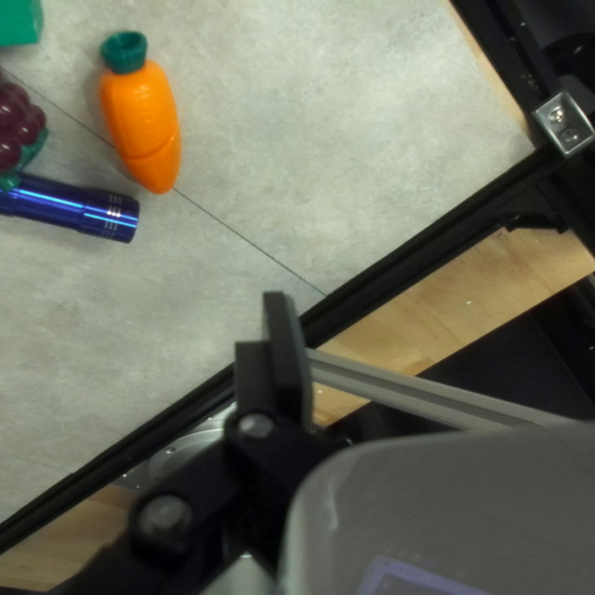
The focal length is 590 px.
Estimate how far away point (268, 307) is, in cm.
13.6
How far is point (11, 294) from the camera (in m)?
0.380
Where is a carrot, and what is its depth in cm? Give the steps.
Location: (139, 106)
Edge pixels: (119, 32), (161, 193)
Span in the image = sqrt((161 - 119)^2 + (193 - 32)^2) = 166 px
Real span: about 7.9 cm
Depth = focal length * real span / span in the image = 590 * 7.9 / 166 = 28.1 cm
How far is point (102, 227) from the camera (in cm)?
32.3
